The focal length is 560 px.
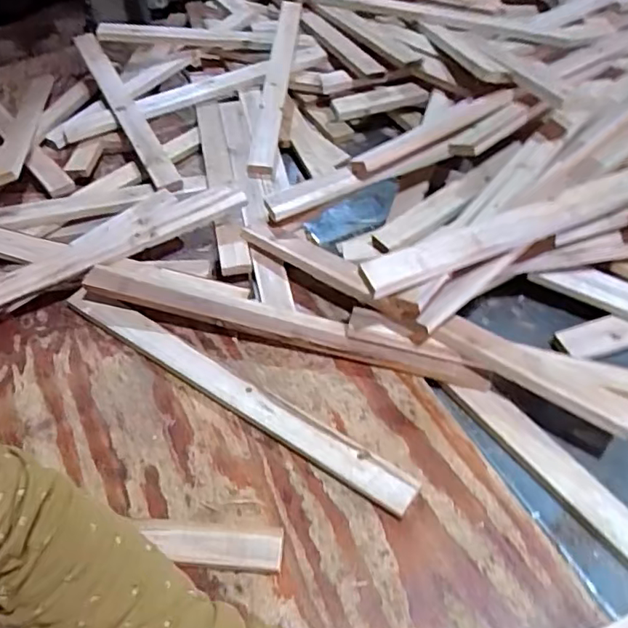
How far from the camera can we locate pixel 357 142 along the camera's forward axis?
102.7cm

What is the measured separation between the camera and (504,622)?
472 millimetres

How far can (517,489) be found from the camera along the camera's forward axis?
0.561m

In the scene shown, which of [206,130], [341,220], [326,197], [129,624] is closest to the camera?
[129,624]

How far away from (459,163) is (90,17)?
1158mm

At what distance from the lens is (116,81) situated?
1024mm

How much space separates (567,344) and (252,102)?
2.103 ft

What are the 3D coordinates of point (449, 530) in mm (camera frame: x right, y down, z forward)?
(125, 205, 523)

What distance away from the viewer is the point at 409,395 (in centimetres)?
62.4

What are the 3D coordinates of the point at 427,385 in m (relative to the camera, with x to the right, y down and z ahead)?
(0.124, 0.083, 0.638)

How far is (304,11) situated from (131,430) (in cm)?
89.4

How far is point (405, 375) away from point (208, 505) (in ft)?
0.856

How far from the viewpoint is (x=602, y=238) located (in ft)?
2.255

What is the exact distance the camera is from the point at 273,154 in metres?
0.898

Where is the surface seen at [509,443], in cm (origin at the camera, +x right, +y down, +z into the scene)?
(20.0, 13.7, 59.1)

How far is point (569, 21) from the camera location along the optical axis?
104.5 cm

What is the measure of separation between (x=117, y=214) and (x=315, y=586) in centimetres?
57.2

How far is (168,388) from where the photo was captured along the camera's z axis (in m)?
0.640

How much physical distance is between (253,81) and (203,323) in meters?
0.532

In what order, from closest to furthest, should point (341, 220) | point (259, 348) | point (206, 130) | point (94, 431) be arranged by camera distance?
point (94, 431)
point (259, 348)
point (341, 220)
point (206, 130)

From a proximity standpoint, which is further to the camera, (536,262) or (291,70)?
(291,70)

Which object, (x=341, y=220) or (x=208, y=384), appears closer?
(x=208, y=384)

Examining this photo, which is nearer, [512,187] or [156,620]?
[156,620]
